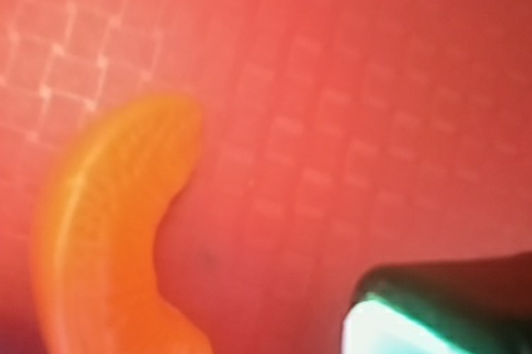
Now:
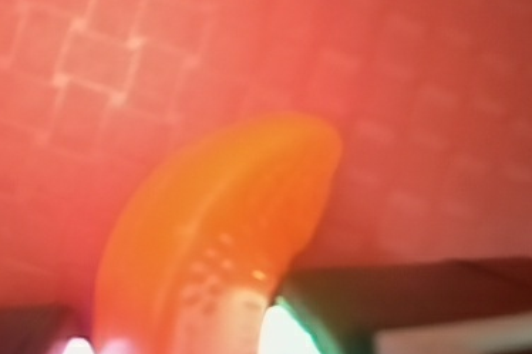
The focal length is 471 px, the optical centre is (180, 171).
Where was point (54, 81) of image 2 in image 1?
[40, 93]
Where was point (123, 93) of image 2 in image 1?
[94, 100]
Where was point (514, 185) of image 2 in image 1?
[398, 162]
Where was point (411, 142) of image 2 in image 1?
[316, 132]
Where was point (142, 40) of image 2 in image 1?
[107, 60]
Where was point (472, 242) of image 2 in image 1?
[368, 206]
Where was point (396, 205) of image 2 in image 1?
[306, 180]
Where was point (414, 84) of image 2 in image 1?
[316, 88]
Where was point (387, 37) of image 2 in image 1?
[294, 53]
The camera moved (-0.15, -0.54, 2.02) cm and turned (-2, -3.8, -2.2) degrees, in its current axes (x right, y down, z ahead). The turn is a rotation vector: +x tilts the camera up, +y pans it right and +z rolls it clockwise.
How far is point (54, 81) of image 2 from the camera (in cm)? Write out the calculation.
Same point in image 1: (40, 93)
Lens distortion: small
With the camera's turn undone = (40, 93) rotated by (2, 3.8, 2.2) degrees = (76, 73)
Shift in x = 76 - 54 = 22 px
Pixels from centre = 76 - 180 = -104 px
Depth = (focal length * move right - pixels from centre * move ahead) / shift = (471 * (-0.15) - (-104) * 2.02) / 22 = (-70.65 - (-210.08)) / 22 = 139.43 / 22 = 6.3 cm
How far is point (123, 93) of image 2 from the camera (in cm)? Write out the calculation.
Same point in image 1: (94, 100)
Lens distortion: small
With the camera's turn undone = (94, 100) rotated by (2, 3.8, 2.2) degrees = (129, 81)
Shift in y = 81 - 93 = -12 px
Pixels from centre = 81 - 171 = -90 px
Depth = (focal length * move down - pixels from centre * move ahead) / shift = (471 * (-0.54) - (-90) * 2.02) / (-12) = (-254.34 - (-181.8)) / (-12) = -72.54 / (-12) = 6.0 cm
